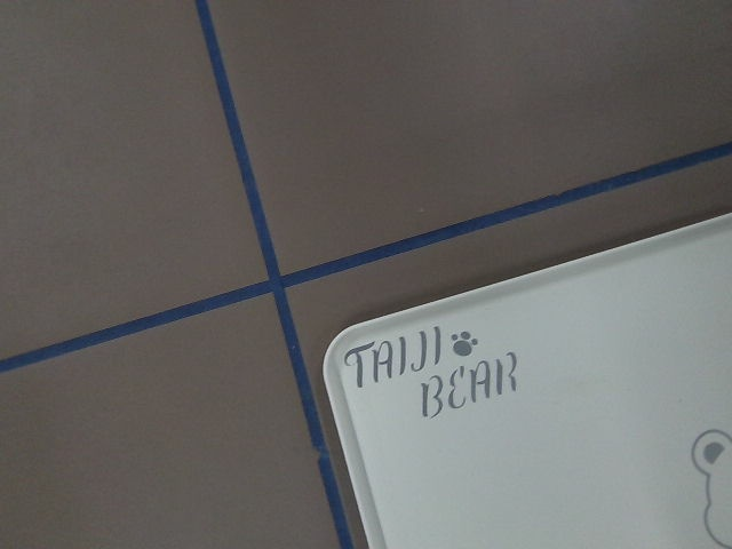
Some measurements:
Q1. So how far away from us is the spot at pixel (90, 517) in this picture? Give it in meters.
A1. 0.419 m

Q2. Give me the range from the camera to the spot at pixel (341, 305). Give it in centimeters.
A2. 42.5 cm

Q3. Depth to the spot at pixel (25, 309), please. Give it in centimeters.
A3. 43.4 cm

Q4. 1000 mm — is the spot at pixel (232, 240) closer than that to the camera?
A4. yes

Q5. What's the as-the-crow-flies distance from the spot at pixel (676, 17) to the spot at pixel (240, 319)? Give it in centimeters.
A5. 43.1 cm

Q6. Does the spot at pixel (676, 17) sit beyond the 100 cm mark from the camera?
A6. no

